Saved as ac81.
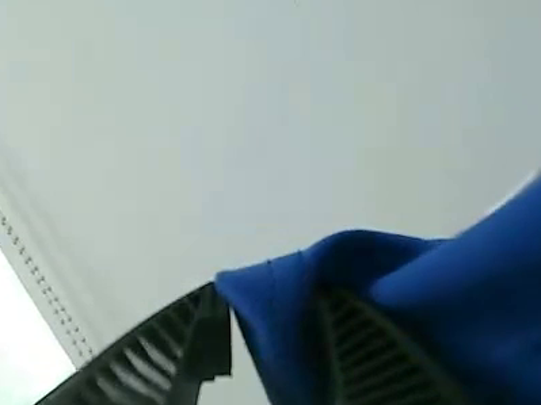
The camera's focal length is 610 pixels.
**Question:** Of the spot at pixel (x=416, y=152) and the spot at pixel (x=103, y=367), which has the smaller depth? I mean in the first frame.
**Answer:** the spot at pixel (x=103, y=367)

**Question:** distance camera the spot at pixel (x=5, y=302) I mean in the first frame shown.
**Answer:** 2.08 meters

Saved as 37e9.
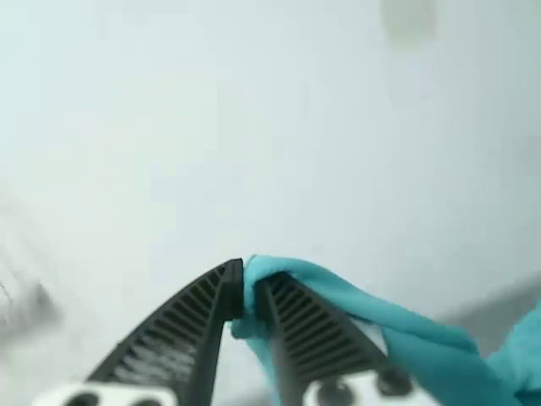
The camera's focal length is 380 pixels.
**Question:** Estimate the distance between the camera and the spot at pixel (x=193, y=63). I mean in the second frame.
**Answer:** 0.47 meters

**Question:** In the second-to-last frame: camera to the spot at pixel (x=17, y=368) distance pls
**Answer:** 2.06 meters

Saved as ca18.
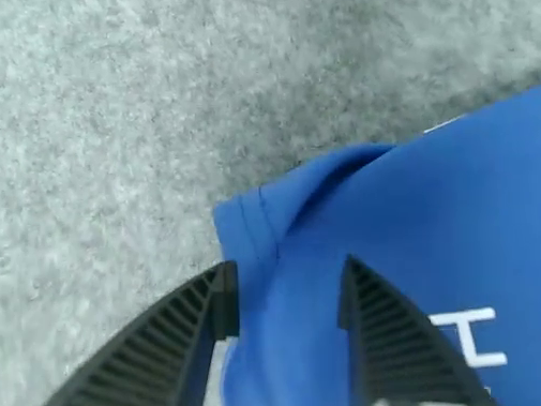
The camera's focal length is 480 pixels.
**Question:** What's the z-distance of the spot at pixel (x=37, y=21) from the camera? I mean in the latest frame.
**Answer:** 0.17 meters

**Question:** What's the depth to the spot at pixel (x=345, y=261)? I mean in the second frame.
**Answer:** 0.51 meters

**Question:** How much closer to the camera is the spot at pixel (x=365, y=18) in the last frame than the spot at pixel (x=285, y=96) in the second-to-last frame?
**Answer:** 0.31 meters

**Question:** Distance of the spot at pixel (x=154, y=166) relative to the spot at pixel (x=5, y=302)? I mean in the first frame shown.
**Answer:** 1.64 meters

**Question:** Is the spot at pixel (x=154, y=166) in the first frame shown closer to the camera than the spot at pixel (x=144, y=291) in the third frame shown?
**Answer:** no

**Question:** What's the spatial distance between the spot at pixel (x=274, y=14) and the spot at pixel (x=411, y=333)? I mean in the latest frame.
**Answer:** 0.11 meters

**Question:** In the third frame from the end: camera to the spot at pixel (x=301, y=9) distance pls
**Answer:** 0.63 meters

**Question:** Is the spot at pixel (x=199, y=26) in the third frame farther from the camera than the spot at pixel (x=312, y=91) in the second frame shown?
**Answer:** no

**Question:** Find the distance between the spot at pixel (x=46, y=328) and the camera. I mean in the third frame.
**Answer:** 0.18 meters

